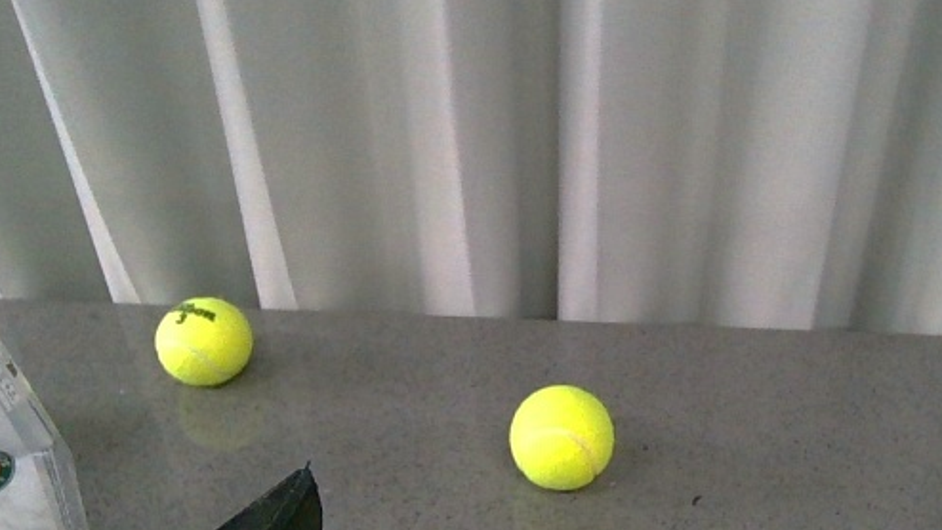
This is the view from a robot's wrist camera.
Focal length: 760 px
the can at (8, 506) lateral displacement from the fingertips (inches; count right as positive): -10
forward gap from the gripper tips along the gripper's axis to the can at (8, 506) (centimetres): 17
